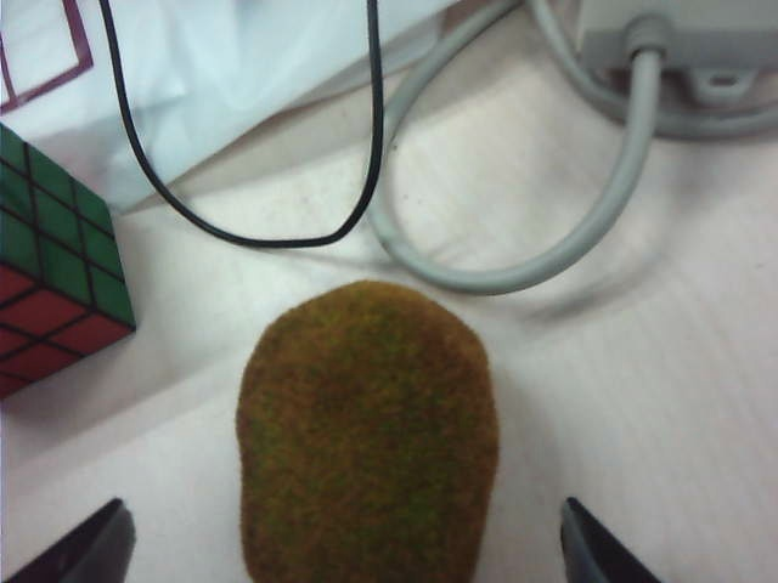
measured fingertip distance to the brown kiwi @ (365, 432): 12 mm.
